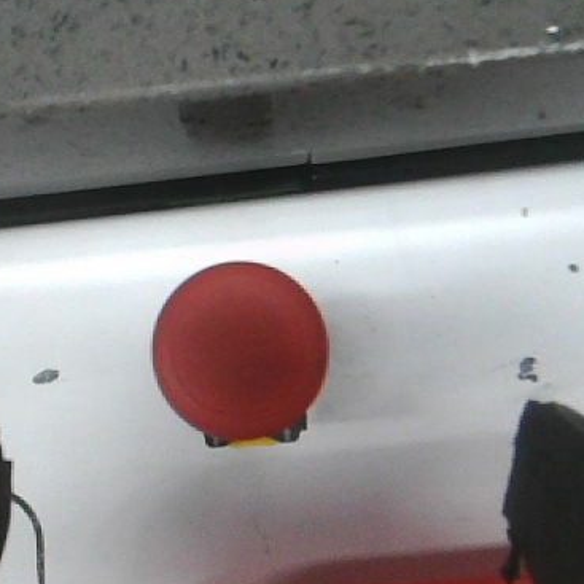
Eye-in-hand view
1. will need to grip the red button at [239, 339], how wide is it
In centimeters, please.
3.7 centimeters.
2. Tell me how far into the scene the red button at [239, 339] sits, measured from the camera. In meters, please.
0.167 meters.
